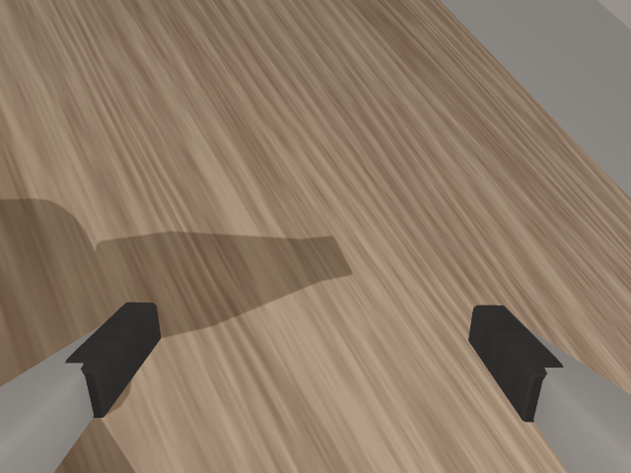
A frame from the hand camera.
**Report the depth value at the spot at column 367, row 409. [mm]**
Approximately 125 mm.

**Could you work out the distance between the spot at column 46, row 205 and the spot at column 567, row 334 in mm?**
Approximately 223 mm.

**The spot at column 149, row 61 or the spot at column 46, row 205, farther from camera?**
The spot at column 149, row 61.

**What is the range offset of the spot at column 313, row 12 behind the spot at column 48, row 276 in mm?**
Approximately 126 mm.

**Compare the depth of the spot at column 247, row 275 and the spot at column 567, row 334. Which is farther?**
The spot at column 567, row 334.

